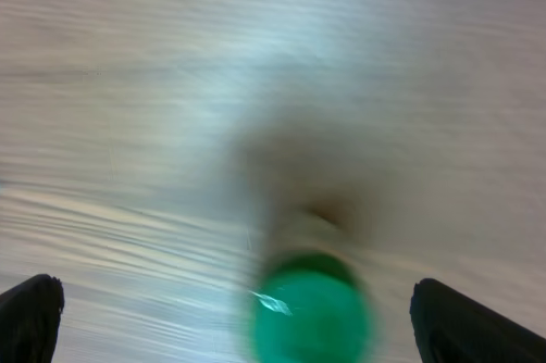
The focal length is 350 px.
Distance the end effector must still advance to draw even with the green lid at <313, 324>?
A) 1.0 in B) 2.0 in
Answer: B) 2.0 in
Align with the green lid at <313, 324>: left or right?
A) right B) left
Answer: A) right
